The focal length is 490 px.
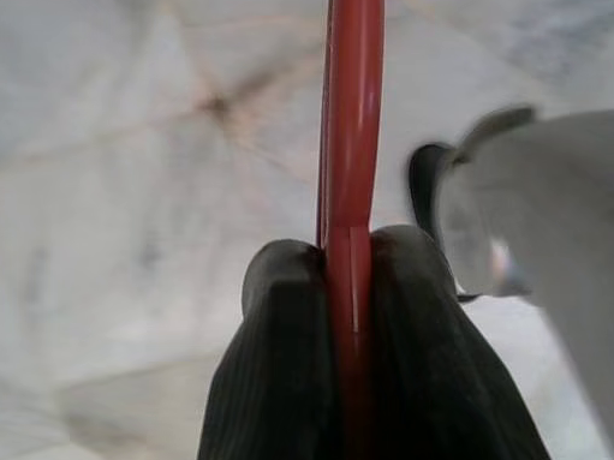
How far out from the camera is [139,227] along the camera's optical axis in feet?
2.141

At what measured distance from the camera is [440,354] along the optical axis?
0.061m

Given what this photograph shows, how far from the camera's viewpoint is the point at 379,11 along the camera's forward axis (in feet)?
0.247

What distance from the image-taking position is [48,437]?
0.804 m

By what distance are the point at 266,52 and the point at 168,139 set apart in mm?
165

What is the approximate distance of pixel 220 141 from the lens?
60.9 centimetres

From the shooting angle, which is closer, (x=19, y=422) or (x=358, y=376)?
(x=358, y=376)

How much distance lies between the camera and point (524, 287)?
0.665 feet

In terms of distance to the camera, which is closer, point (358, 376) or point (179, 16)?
point (358, 376)

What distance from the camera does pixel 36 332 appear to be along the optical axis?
759 millimetres

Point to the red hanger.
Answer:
(351, 96)

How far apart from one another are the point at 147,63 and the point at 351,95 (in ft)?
1.957

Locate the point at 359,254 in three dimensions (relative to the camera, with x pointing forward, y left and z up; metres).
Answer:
(0.075, -0.008, -0.004)

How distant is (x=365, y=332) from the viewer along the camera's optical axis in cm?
7.2

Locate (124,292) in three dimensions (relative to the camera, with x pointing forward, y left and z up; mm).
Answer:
(684, 258, -89)

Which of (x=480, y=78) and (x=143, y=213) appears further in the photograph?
(x=143, y=213)

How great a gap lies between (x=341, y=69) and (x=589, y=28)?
1.941 feet

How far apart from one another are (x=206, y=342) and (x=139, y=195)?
22.4cm
